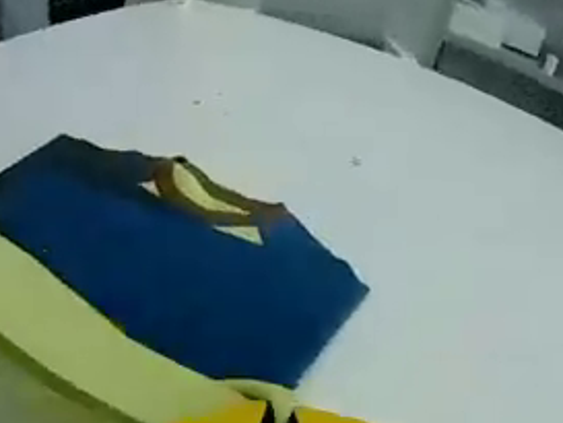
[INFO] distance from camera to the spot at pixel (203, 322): 29.7 cm.
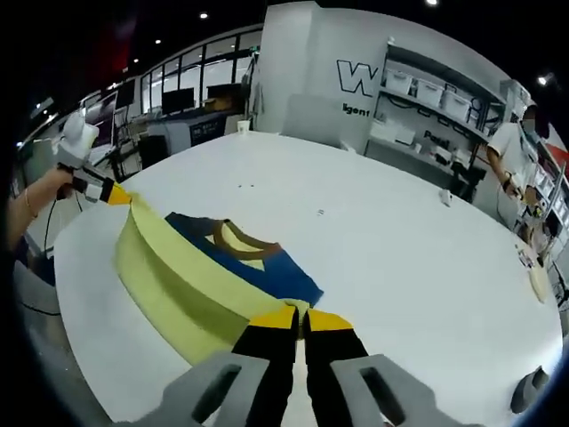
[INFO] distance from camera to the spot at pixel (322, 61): 183.2 cm.
